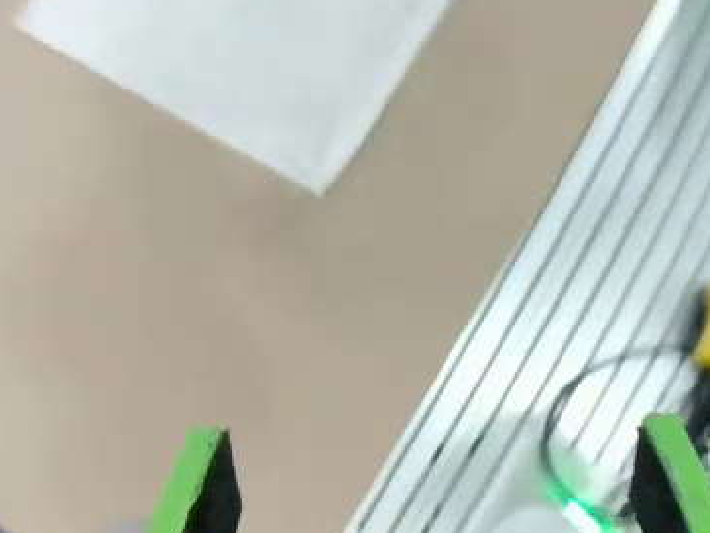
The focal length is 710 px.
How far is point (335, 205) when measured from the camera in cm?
57.1

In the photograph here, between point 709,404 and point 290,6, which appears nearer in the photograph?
point 290,6

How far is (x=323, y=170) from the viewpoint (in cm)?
57.3

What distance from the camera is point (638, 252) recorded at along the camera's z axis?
692 millimetres

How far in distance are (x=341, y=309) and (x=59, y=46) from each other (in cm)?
34.8

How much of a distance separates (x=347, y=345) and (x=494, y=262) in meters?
0.135

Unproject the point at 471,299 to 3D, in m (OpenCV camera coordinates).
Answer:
(0.092, 0.027, 0.562)

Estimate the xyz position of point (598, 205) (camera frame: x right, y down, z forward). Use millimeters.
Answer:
(247, -62, 695)

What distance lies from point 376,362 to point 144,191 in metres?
0.238

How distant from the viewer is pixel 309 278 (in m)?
0.570

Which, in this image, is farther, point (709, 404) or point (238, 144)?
point (709, 404)

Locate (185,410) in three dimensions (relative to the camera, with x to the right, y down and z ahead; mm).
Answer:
(-141, 118, 572)

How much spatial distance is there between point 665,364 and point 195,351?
465mm

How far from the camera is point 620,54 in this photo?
564 millimetres

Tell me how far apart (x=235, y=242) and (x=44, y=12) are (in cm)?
28.9

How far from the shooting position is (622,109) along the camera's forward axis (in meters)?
0.698

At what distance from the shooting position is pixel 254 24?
22.90 inches

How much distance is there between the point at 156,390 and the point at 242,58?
285 millimetres

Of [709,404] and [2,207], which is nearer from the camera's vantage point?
[2,207]

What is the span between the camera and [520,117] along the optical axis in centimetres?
56.6

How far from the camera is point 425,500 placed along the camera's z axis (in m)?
0.699
